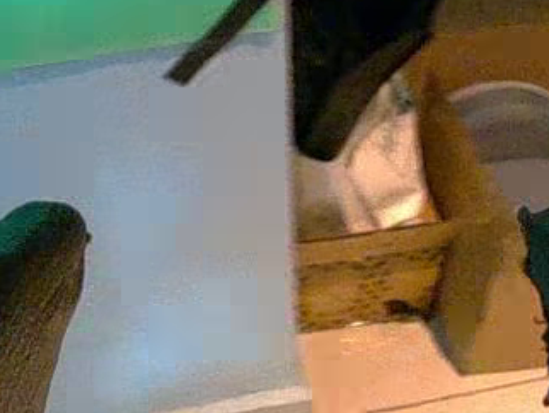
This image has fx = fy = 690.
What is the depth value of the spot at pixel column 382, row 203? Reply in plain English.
Its depth is about 81.3 centimetres.
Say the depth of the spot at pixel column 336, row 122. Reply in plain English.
Around 59.9 centimetres.
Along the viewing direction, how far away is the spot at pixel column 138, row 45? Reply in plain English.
About 42.2 centimetres.
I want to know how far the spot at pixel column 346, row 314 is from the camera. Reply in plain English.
Looks like 91.5 centimetres.
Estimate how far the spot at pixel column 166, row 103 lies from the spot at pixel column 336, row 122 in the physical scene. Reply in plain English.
About 18.7 centimetres apart.
